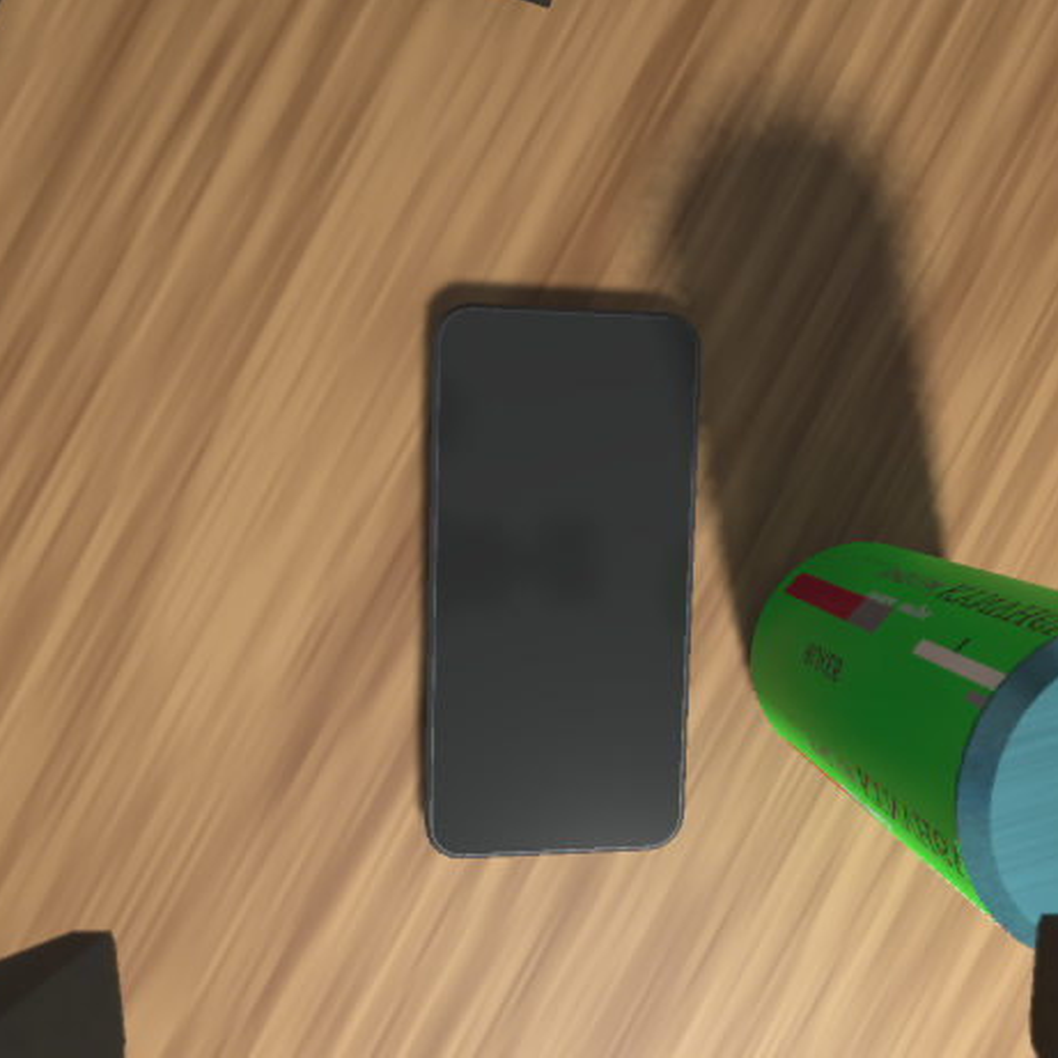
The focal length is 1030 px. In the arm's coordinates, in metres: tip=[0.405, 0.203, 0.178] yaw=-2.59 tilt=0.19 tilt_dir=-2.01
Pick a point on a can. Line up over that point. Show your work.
Can: pixel (1024, 737)
Where the gripper would land: (483, 660)
Error right in the picture ≈ 0.087 m
Error up in the picture ≈ 0.009 m (as if seen from straight overhead; perspective puts the point's pixel below the landing spot)
Picture right, in the arm's axes = (cos(yaw), sin(yaw)) = (cos(-2.59), sin(-2.59)) = (-0.852, -0.524)
Picture up, in the arm's axes = (-sin(yaw), cos(yaw)) = (0.524, -0.852)
Move = error right × picture right + error up × picture up = 0.087 × (-0.852, -0.524) + 0.009 × (0.524, -0.852) = (-0.069, -0.053) m
New position = tip + move = (0.405, 0.203) + (-0.069, -0.053) = (0.336, 0.150) m
Distance to move = √((-0.069)² + (-0.053)²) = 0.087 m
Lined up before moving (within 0.02 m)? 0.087 ≥ 0.02, so no
